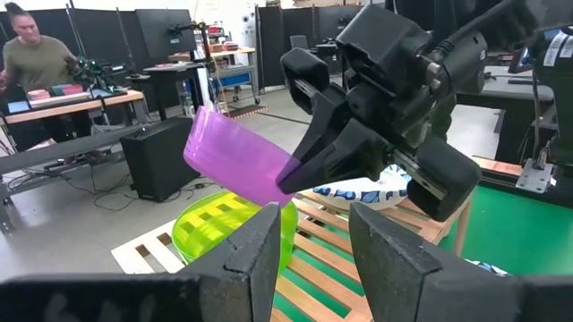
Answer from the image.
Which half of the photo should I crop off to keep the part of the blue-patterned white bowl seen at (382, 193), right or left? left
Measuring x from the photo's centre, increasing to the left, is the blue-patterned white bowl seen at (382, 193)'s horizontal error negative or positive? negative
